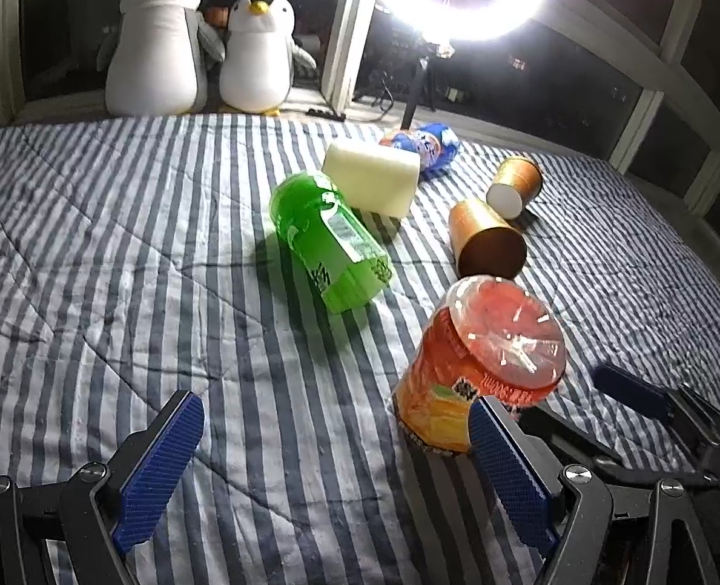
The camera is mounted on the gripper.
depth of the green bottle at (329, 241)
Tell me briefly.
276 mm.
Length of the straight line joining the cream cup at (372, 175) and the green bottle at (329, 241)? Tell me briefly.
Looks like 126 mm.
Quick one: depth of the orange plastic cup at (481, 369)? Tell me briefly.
Its depth is about 175 mm.
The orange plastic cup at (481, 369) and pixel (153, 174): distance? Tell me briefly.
I'd say 406 mm.
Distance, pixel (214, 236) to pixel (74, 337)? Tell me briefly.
About 160 mm apart.
